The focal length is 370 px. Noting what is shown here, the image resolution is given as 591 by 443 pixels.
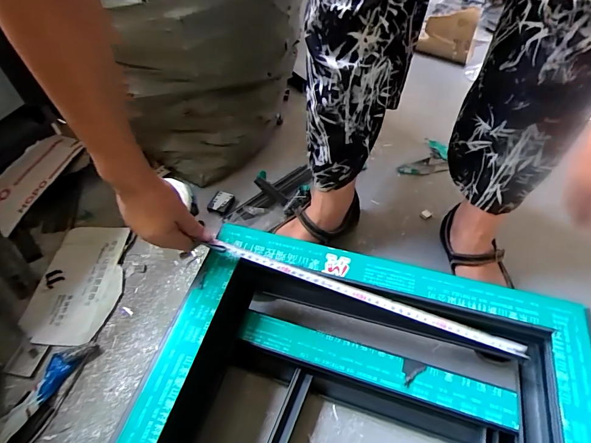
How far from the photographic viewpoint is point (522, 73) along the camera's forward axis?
0.42 m

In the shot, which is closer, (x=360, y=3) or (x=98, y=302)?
(x=360, y=3)

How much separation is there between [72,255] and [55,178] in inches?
6.40

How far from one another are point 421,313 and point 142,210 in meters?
0.35

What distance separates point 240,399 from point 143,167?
331 millimetres

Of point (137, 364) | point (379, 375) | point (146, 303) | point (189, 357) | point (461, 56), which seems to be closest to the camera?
point (189, 357)

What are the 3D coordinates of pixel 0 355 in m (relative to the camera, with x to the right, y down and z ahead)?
(-0.423, 0.192, 0.536)

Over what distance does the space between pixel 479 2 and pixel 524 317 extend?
1.26 metres

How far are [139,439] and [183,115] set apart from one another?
20.97 inches

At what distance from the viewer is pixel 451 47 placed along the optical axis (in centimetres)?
102.7

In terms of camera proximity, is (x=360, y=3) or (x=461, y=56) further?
(x=461, y=56)

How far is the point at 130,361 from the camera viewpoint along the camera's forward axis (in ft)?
1.80

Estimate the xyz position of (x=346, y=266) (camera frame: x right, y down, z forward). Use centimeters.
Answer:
(6.7, 5.9, 49.3)

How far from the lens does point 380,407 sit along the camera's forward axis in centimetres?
50.8

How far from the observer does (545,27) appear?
15.03 inches

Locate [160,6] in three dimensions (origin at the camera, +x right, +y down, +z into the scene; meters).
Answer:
(-0.185, -0.296, 0.514)

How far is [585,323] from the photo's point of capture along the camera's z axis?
437 millimetres

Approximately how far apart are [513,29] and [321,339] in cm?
44.4

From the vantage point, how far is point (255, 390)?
519 mm

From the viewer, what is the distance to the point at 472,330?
0.45 m

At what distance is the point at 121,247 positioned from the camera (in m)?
0.66

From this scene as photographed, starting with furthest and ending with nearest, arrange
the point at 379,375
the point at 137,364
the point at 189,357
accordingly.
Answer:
the point at 137,364 → the point at 379,375 → the point at 189,357

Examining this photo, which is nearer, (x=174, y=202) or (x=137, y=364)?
(x=174, y=202)
